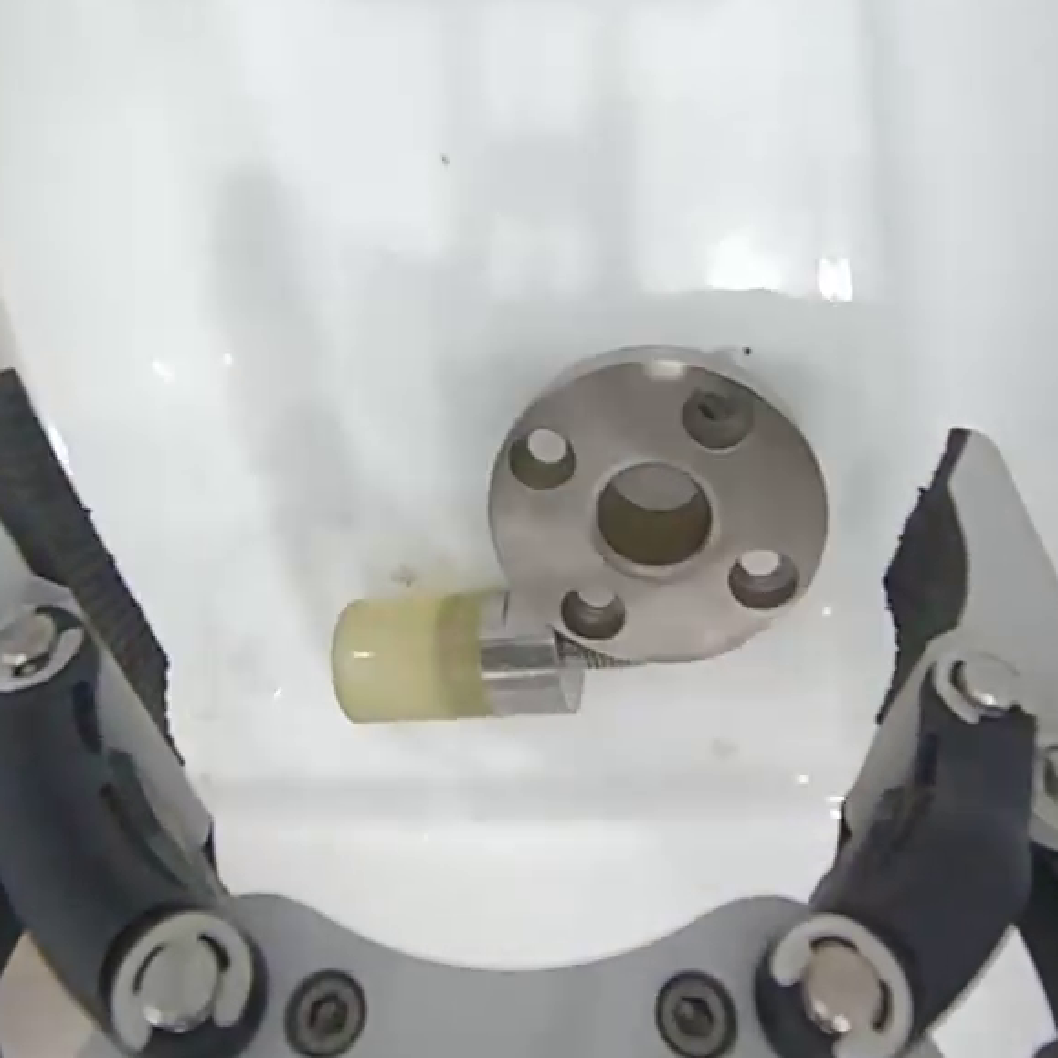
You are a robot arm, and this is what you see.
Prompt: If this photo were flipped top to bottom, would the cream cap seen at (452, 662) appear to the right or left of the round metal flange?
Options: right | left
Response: left

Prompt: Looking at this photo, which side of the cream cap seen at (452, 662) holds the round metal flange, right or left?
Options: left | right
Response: right

